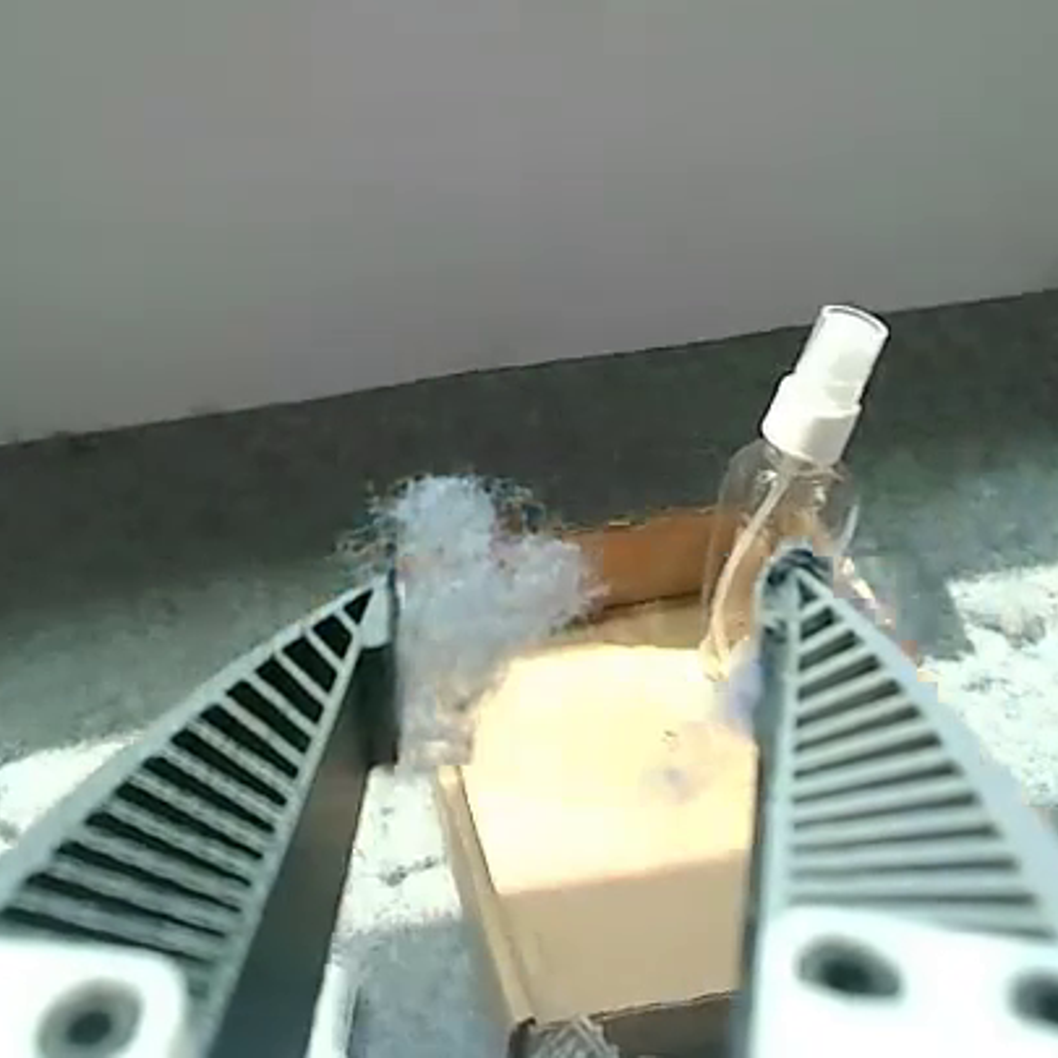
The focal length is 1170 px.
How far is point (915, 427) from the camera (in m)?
0.502
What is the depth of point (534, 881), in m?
0.353
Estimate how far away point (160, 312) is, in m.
0.465
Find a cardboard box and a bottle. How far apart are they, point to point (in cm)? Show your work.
Cardboard box: at (596, 811), depth: about 37.0 cm
Bottle: at (787, 489), depth: about 34.8 cm
Offset in the image plane: about 11.5 cm
Depth offset = 37.0 - 34.8 = 2.2 cm
Distance = sqrt(offset in the image plane^2 + depth offset^2) = sqrt(11.5^2 + 2.2^2) = 11.7 cm
